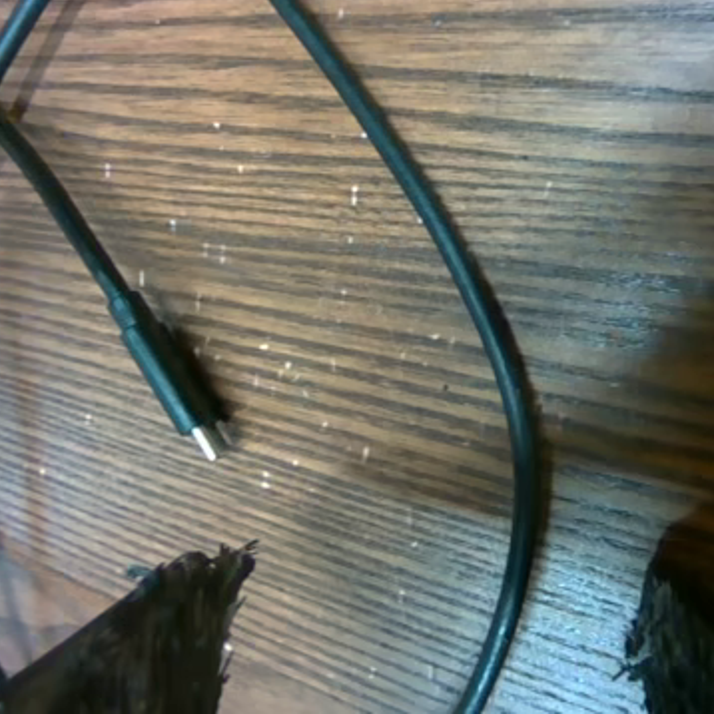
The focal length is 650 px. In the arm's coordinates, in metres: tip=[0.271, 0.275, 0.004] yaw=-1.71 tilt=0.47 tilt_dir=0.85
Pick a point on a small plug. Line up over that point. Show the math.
Small plug: at (170, 367)
Where the gripper would land: (476, 542)
Offset right in the image ~ -0.058 m
Offset up in the image ~ 0.027 m
Image right, in the arm's axes = (cos(yaw), sin(yaw)) = (cos(-1.71), sin(-1.71)) = (-0.139, -0.990)
Image up, in the arm's axes = (-sin(yaw), cos(yaw)) = (0.990, -0.139)
Move = offset right * image right + offset up * image up = -0.058 * (-0.139, -0.990) + 0.027 * (0.990, -0.139) = (0.035, 0.054) m
Target = tip + move = (0.271, 0.275) + (0.035, 0.054) = (0.306, 0.329) m
Length of the move = sqrt(0.035**2 + 0.054**2) = 0.064 m
Lined up before moving (within 0.02 m)? 0.064 >= 0.02, so no
